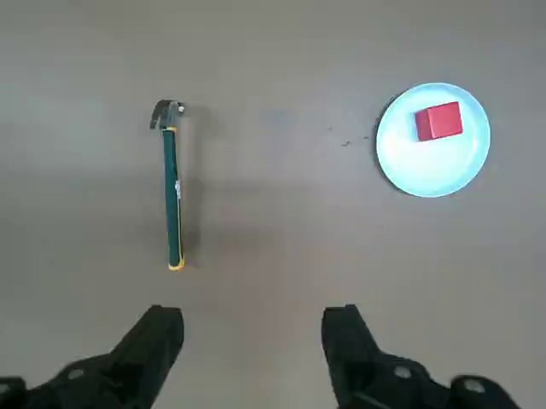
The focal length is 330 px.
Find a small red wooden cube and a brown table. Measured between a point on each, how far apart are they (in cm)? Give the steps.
Small red wooden cube: pixel (438, 121), depth ≈ 50.4 cm
Brown table: pixel (281, 248), depth ≈ 58.4 cm
Gap across the image ≈ 31.4 cm
Depth gap = 58.4 - 50.4 = 8.0 cm
Straight-line distance = √(gap across the image² + depth gap²) = √(31.4² + 8.0²) = 32.4 cm
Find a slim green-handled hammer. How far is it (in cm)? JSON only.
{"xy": [173, 196], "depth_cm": 52.3}
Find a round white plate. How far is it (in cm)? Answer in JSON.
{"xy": [409, 166], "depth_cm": 55.3}
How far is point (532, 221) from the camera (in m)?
0.567
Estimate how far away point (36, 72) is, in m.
0.548
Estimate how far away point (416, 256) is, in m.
0.581
